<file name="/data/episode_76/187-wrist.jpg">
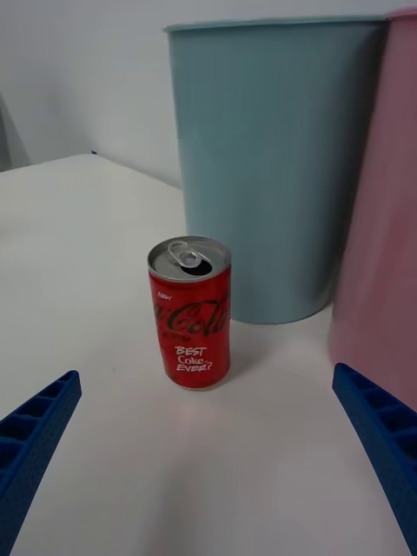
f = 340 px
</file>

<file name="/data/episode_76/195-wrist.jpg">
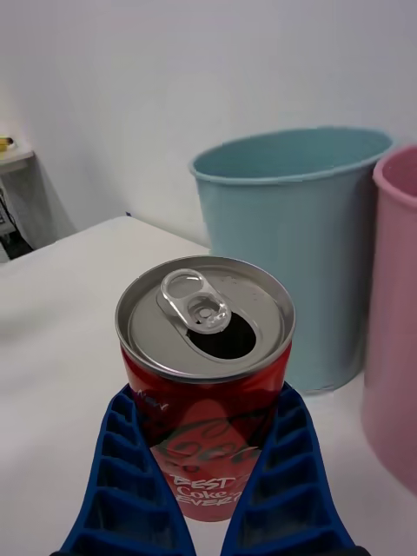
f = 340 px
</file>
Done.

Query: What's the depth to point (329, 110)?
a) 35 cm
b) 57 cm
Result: a) 35 cm
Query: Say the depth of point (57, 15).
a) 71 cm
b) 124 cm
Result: a) 71 cm
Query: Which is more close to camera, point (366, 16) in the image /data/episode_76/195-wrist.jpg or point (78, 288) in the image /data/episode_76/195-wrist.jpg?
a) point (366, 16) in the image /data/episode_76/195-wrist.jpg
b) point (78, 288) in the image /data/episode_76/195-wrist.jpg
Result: a) point (366, 16) in the image /data/episode_76/195-wrist.jpg
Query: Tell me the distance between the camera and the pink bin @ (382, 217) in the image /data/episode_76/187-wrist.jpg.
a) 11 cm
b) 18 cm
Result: b) 18 cm
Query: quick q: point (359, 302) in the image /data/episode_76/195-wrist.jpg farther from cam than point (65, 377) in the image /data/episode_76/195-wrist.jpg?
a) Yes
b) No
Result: b) No
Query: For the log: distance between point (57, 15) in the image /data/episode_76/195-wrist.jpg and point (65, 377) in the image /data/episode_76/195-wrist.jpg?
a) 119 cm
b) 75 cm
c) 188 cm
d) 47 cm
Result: b) 75 cm
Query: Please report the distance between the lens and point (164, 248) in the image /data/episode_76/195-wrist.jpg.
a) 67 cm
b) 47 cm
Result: a) 67 cm
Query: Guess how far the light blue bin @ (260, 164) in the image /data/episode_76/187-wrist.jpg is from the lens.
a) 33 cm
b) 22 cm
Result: b) 22 cm
